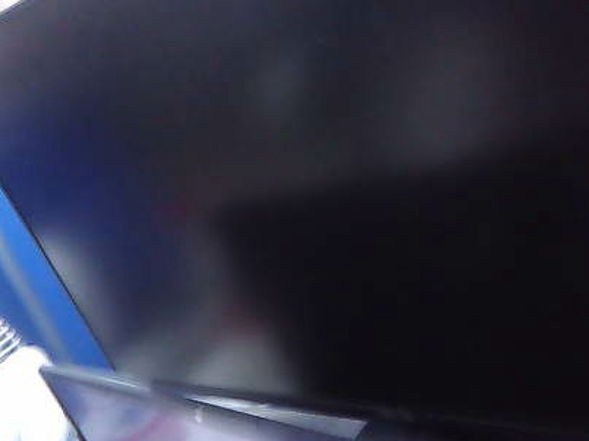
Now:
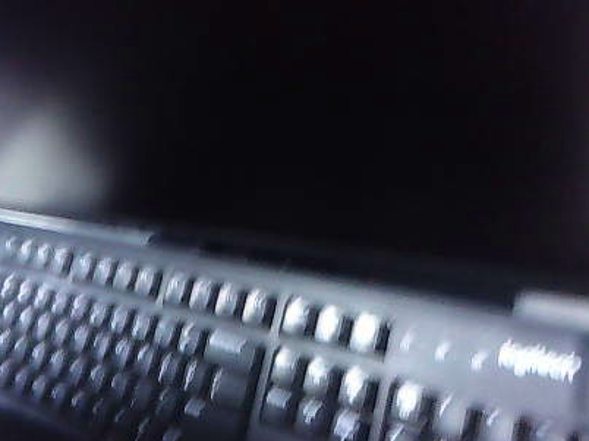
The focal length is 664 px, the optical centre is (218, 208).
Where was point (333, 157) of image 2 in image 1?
[568, 353]
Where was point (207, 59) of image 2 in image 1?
[494, 289]
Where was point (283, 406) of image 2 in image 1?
out of view
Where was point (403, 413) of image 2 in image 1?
out of view
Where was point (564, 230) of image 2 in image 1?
out of view
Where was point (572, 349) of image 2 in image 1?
out of view
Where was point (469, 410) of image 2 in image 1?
out of view
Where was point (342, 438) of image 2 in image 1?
out of view
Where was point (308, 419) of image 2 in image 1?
out of view
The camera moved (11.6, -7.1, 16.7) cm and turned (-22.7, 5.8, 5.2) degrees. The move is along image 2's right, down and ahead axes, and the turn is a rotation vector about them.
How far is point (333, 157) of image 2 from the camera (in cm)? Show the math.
Match in image 1: (568, 353)
Lens distortion: small
Corrected for the turn = (568, 353) rotated by (22.7, -5.8, -5.2) degrees = (486, 58)
Shift in x = 486 - 333 = 153 px
Pixels from centre = 486 - 218 = 268 px
Depth = (focal length × move right - pixels from centre × move ahead) / shift = (664 × 11.6 - 268 × 16.7) / 153 = (7702.4 - 4475.6) / 153 = 3226.8 / 153 = 21.1 cm
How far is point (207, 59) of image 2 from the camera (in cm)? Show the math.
Match in image 1: (494, 289)
Lens distortion: small
Corrected for the turn = (494, 289) rotated by (22.7, -5.8, -5.2) degrees = (420, 0)
Shift in x = 420 - 207 = 213 px
Pixels from centre = 420 - 218 = 202 px
Depth = (focal length × move right - pixels from centre × move ahead) / shift = (664 × 11.6 - 202 × 16.7) / 213 = (7702.4 - 3373.4) / 213 = 4329 / 213 = 20.3 cm
